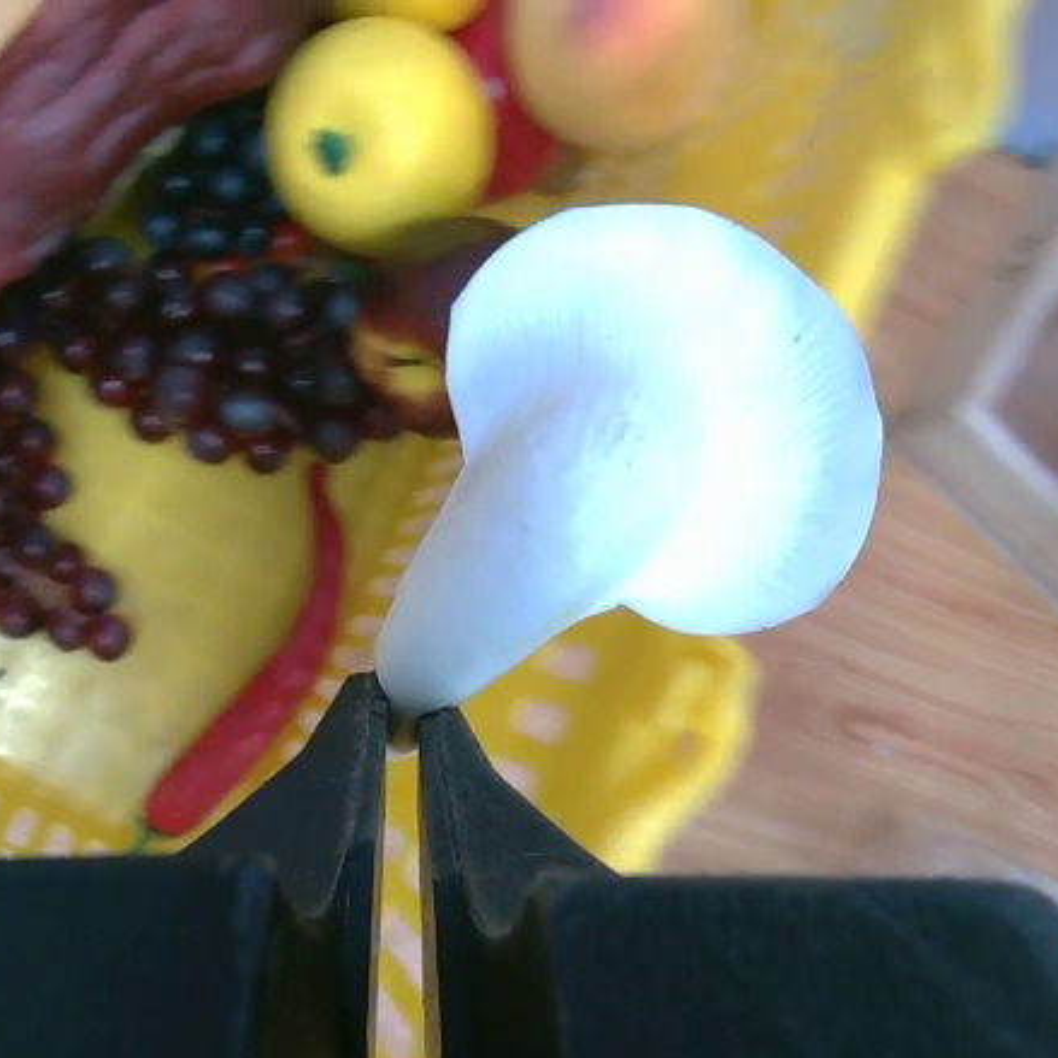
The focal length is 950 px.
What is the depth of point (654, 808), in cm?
18.2
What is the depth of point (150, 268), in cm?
36.4
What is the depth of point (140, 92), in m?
0.30
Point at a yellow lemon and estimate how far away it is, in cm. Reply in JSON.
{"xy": [379, 119], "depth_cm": 31.4}
